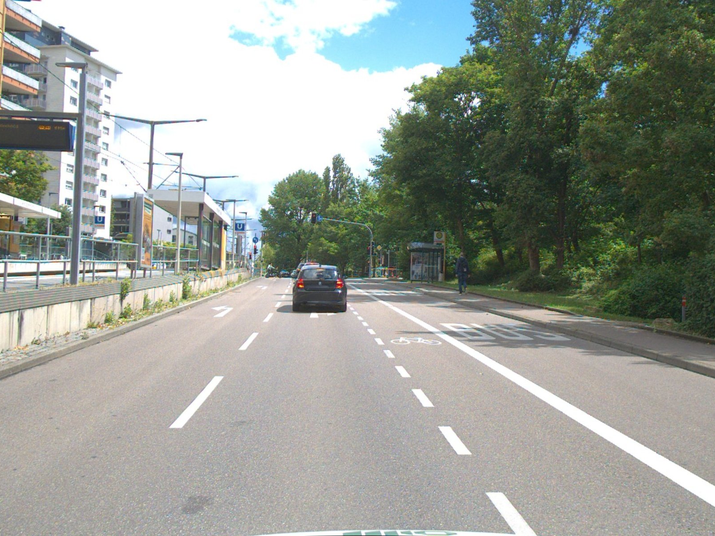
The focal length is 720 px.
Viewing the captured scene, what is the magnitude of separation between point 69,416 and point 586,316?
16204 mm

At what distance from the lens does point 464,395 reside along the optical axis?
334 inches

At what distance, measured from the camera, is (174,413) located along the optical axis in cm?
735

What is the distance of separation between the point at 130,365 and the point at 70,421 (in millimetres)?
3890

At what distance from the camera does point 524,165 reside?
33895 mm

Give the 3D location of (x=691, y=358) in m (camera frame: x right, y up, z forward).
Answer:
(5.20, -1.35, 11.22)

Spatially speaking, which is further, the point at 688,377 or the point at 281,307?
the point at 281,307

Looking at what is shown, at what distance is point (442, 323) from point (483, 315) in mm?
3791

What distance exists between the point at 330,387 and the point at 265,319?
10.8m

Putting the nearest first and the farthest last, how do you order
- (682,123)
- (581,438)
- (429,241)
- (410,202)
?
(581,438), (682,123), (410,202), (429,241)

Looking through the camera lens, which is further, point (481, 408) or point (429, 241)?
point (429, 241)

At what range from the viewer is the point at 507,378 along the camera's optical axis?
9.76m

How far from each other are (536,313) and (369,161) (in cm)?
3991

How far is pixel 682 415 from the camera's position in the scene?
744cm

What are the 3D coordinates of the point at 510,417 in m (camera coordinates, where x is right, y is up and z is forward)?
(1.56, -1.45, 7.36)

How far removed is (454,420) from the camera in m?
7.10

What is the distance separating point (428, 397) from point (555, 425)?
5.75 ft

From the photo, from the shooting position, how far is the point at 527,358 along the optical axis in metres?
11.8

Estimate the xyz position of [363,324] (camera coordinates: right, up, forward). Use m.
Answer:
(0.16, -1.36, 18.40)

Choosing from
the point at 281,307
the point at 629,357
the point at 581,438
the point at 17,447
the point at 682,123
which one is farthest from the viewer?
the point at 281,307

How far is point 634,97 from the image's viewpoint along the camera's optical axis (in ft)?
54.6

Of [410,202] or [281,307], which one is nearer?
[281,307]

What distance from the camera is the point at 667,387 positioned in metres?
9.23
